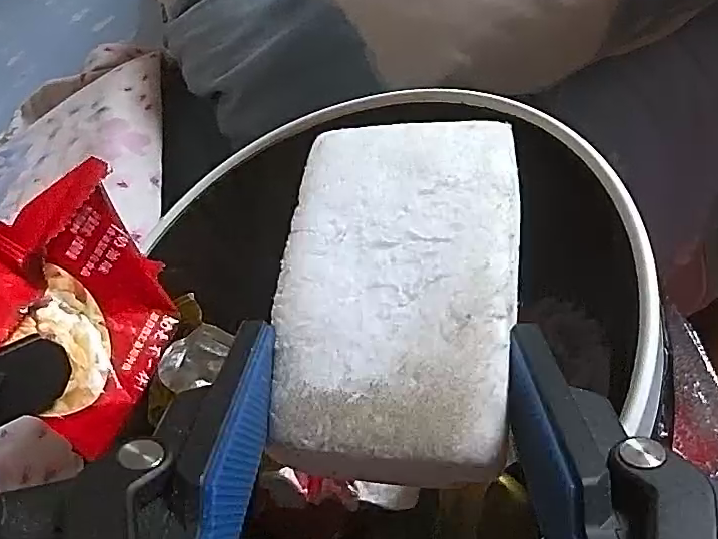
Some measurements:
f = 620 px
The z-distance from the camera to the round bin is 0.260 metres.
Side to side, the width of the white foam block is about 0.048 metres.
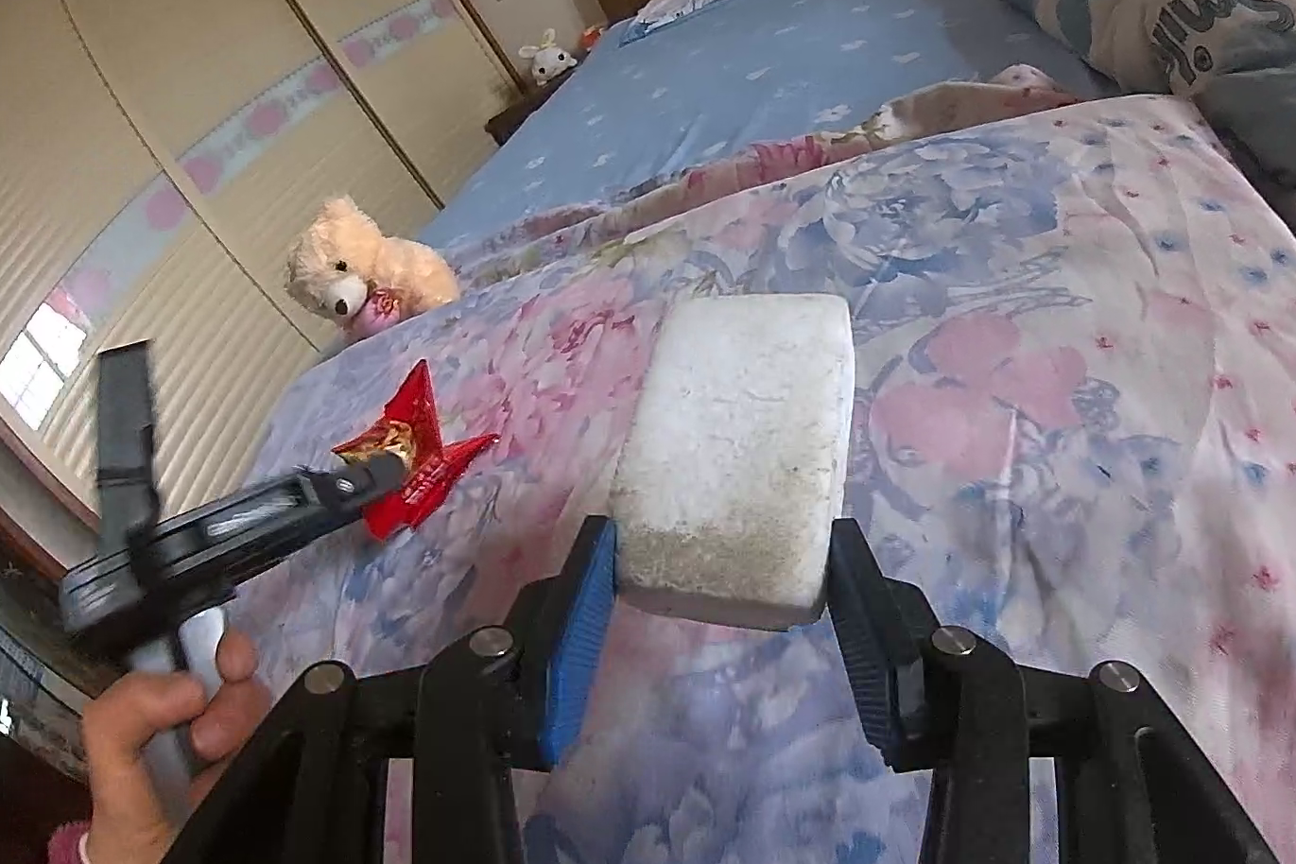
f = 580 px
The z-distance from the camera to the blue-patterned quilt at (805, 54) is 0.769 metres.
